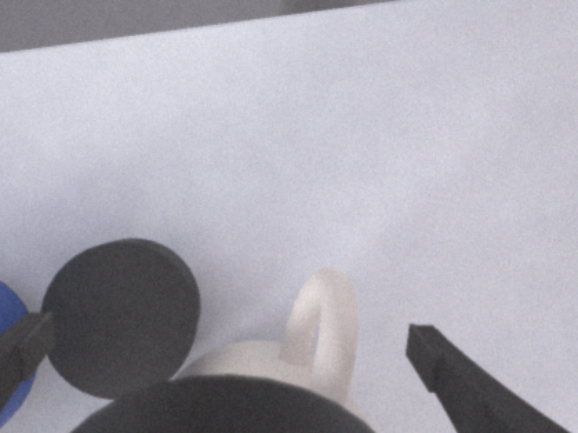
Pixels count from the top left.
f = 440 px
Say how far the cap at column 122, row 317 is from the point at column 455, row 62. [mm] Answer: 165
Estimate how far from the lens the cap at column 122, row 317 is. [mm] Answer: 148
The point at column 24, row 344 from the point at column 294, row 349, distance, in mm? Answer: 84
Looking at this photo, what's the depth of the point at column 248, row 277, in mm? Answer: 176
